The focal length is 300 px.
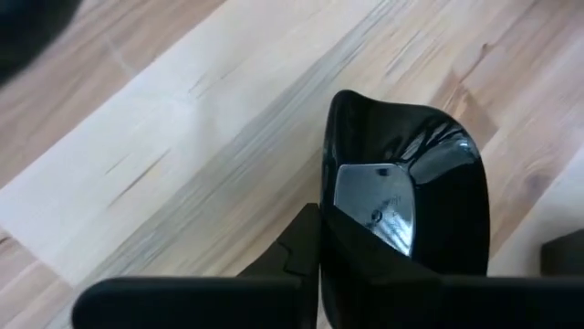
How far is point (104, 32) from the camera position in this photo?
0.112m

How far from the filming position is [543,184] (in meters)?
0.156

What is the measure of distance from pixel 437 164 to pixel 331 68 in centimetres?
6.0

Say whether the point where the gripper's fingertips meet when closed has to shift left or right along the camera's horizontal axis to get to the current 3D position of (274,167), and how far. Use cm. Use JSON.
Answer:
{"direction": "left", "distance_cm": 1.8}

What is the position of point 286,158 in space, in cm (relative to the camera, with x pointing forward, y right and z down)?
(12.7, -0.3, -0.4)

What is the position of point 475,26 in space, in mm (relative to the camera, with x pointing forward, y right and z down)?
(147, 91, -71)

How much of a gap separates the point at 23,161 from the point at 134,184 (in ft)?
0.126

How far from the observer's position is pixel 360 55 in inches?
5.27

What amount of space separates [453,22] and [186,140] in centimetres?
13.8

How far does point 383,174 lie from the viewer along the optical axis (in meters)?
0.114

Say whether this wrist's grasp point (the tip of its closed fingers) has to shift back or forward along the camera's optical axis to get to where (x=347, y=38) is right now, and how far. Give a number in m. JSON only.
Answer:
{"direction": "forward", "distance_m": 0.023}

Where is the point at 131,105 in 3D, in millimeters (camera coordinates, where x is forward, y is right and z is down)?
(114, -63, -24)

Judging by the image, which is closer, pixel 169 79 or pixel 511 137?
pixel 169 79

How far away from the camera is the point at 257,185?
0.124 metres

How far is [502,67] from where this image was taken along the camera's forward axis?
150 mm

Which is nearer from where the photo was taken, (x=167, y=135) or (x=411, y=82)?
(x=167, y=135)

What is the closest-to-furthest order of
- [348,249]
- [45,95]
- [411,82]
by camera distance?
[348,249] → [45,95] → [411,82]

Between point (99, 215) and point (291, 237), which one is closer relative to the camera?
point (291, 237)

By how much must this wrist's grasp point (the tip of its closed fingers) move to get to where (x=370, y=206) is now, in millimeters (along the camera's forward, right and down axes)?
(3, 19, -4)

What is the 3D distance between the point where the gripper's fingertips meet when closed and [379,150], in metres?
0.034

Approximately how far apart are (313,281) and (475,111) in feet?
0.432

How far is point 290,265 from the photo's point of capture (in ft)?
0.203

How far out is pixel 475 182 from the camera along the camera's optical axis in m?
0.118

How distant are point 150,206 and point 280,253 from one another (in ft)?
0.236

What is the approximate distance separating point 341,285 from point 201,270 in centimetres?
6.7

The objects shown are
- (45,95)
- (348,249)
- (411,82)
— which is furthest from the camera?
(411,82)

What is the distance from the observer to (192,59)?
0.118 m
